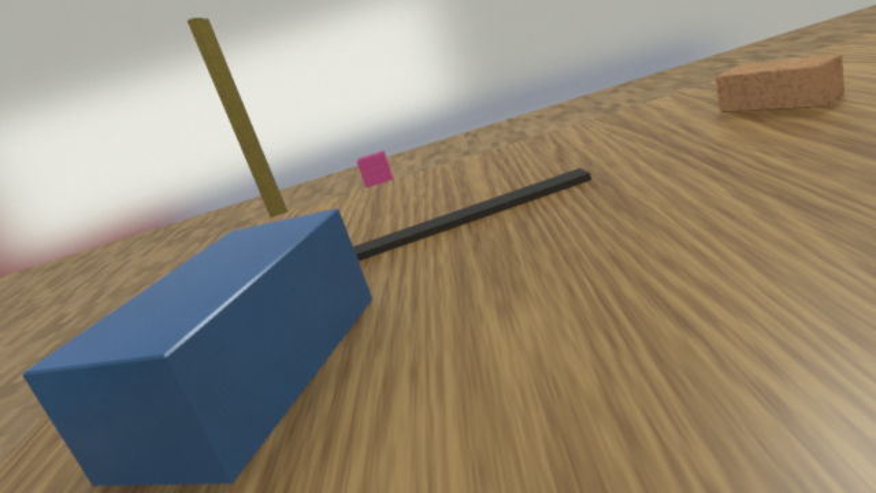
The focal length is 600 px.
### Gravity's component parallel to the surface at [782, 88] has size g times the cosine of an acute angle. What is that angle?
~0 degrees

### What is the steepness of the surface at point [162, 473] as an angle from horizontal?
~90 degrees

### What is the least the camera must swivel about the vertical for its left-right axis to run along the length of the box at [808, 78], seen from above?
~57 degrees

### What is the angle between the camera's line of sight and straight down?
~70 degrees

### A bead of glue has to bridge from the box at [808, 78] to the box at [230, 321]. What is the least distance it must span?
~28 centimeters

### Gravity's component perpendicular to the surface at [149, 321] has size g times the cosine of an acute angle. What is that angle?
~0 degrees

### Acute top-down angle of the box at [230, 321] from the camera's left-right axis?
~73 degrees

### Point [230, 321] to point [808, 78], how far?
~35 centimeters

